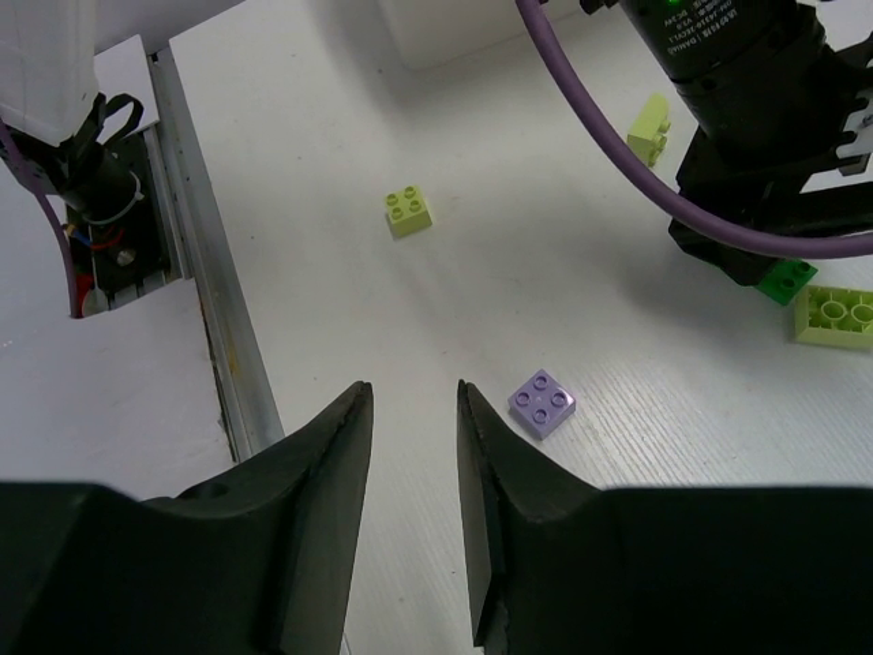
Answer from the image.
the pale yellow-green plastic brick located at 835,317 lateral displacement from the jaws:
right: 26.0 centimeters
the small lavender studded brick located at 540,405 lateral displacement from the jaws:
right: 7.3 centimeters
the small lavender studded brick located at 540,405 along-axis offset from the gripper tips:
10.2 centimeters
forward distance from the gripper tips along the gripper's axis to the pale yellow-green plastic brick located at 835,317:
14.2 centimeters
